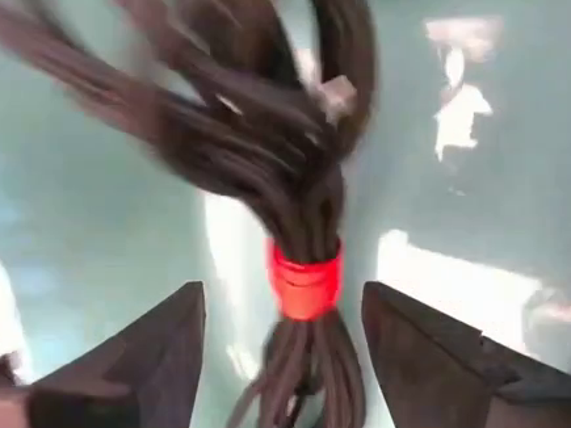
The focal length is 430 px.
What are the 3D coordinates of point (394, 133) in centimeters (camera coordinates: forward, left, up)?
(12.4, -3.1, 2.3)

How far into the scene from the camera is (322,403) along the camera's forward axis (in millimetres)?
138

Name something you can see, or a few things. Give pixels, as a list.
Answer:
- red band [303, 277]

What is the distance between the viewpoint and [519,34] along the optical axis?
10.5cm

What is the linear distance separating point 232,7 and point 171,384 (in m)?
0.081

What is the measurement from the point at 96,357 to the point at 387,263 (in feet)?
0.315

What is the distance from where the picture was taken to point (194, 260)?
5.99 inches

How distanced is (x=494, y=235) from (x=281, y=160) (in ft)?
0.205

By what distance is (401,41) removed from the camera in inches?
4.58

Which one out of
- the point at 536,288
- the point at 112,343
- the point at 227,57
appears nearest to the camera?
the point at 112,343

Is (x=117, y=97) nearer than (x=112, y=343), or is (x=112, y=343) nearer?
(x=112, y=343)

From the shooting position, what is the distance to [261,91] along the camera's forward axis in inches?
3.91

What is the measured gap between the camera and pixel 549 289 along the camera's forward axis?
0.118m

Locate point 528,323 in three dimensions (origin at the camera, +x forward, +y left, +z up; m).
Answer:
(0.122, -0.067, -0.031)

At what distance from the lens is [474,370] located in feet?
0.216

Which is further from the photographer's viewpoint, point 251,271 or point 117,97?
point 251,271

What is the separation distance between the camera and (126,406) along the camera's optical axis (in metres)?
0.051

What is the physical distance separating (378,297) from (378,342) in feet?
0.033
